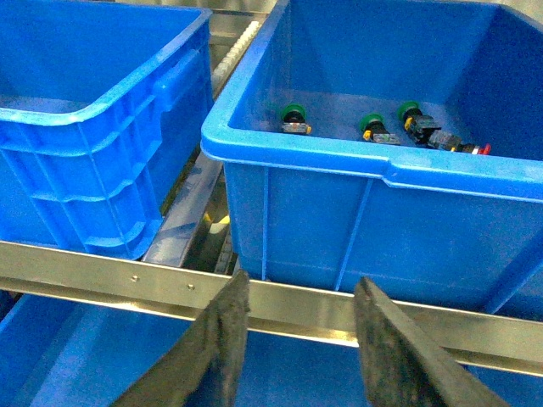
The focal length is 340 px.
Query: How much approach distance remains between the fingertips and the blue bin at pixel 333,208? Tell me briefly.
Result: Estimated 12.5 cm.
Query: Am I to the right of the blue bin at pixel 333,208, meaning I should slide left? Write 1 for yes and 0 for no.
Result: 0
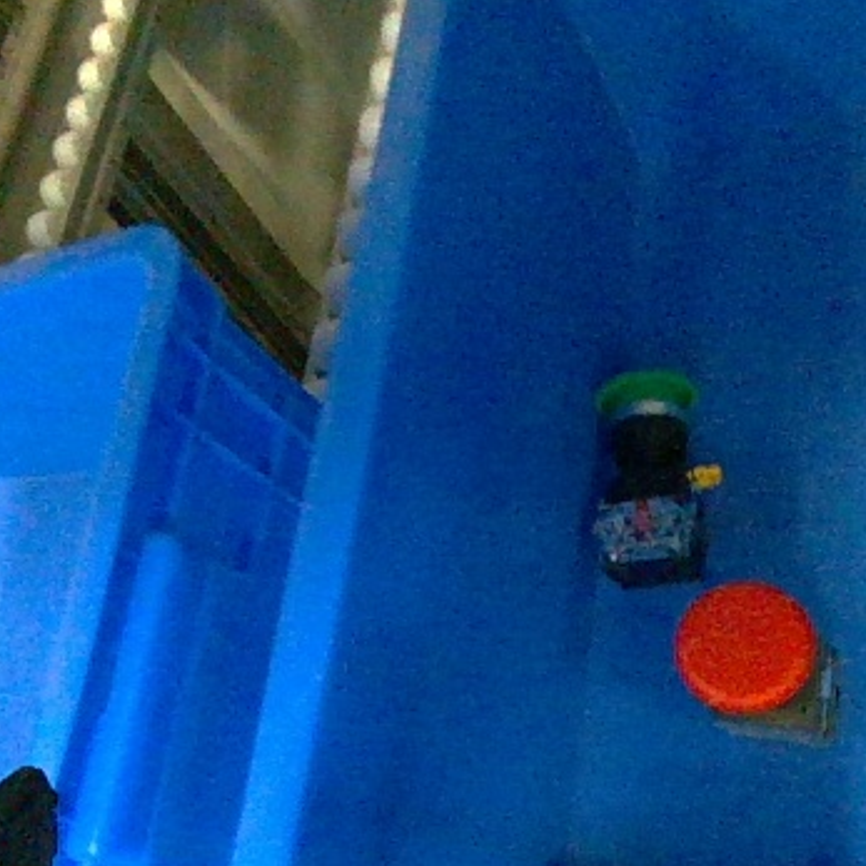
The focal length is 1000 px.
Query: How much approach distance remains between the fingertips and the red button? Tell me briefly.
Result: Estimated 15.6 cm.
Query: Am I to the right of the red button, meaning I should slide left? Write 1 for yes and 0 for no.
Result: 0
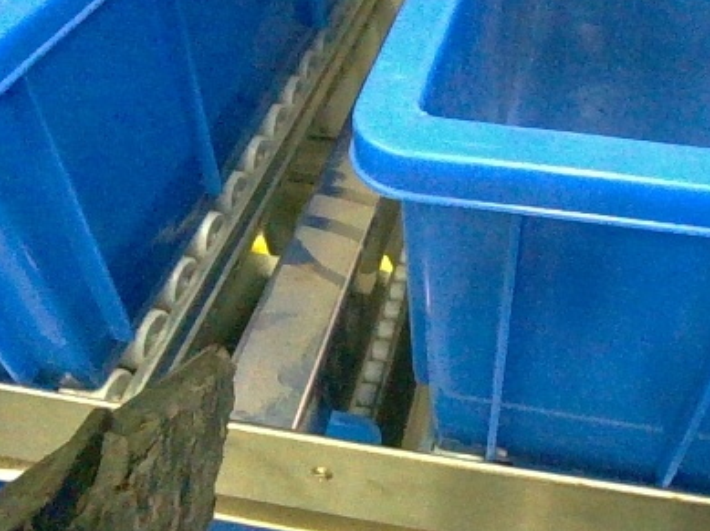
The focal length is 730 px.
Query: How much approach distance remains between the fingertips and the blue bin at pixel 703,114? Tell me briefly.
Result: Estimated 38.7 cm.
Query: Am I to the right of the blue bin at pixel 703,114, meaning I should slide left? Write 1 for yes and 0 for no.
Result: 0
